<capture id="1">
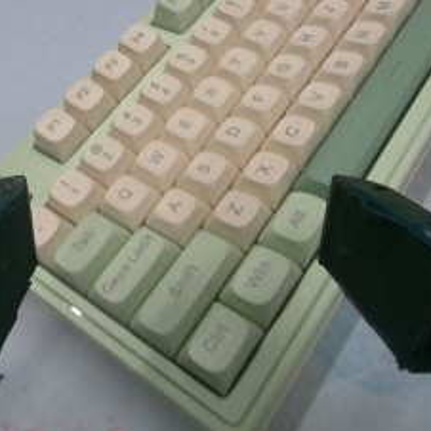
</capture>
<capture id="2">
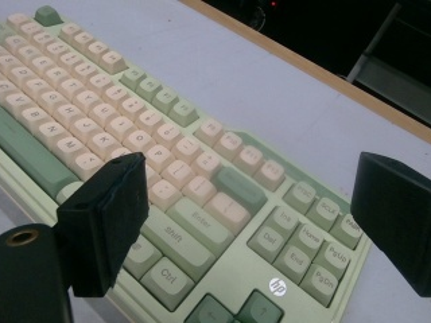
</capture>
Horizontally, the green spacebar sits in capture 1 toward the right.
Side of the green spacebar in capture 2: left.
